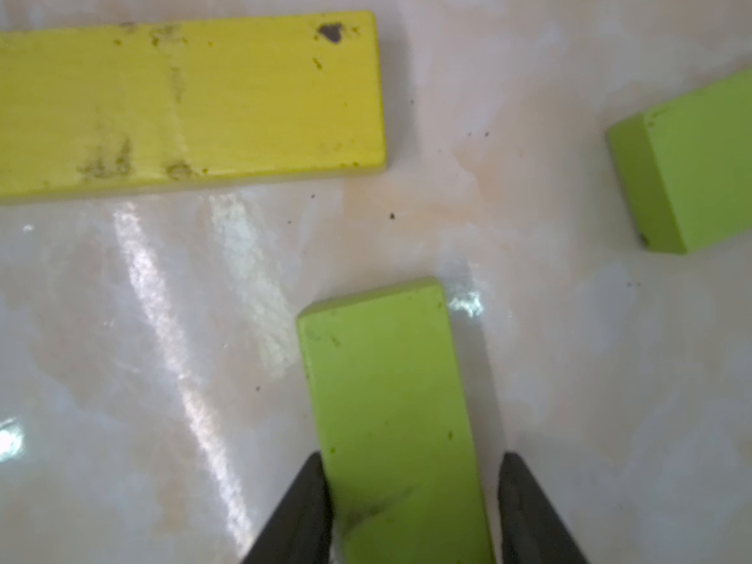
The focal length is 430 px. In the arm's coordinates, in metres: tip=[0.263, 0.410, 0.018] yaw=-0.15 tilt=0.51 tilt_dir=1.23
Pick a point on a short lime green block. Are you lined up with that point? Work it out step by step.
Short lime green block: at (396, 450)
Spot straight below the gripper: (426, 489)
Offset right in the image ~ -0.007 m
Offset up in the image ~ 0.012 m
Image right, in the arm's axes = (cos(yaw), sin(yaw)) = (cos(-0.15), sin(-0.15)) = (0.989, -0.149)
Image up, in the arm's axes = (-sin(yaw), cos(yaw)) = (0.149, 0.989)
Move = offset right * image right + offset up * image up = -0.007 * (0.989, -0.149) + 0.012 * (0.149, 0.989) = (-0.005, 0.013) m
Goal = tip + move = (0.263, 0.410) + (-0.005, 0.013) = (0.258, 0.423) m
Length of the move = sqrt((-0.005)**2 + 0.013**2) = 0.014 m
Lined up (within 0.02 m)? 0.014 < 0.02, so yes
